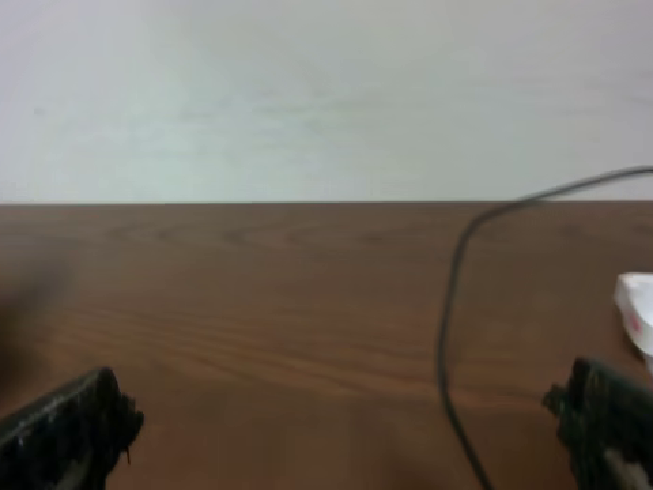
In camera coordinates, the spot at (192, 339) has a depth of 433 mm.
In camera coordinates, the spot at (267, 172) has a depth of 673 mm.
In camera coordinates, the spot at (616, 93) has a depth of 500 mm.
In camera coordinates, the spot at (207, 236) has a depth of 631 mm.
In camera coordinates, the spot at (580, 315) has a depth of 379 mm.
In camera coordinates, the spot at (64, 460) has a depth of 75 mm.
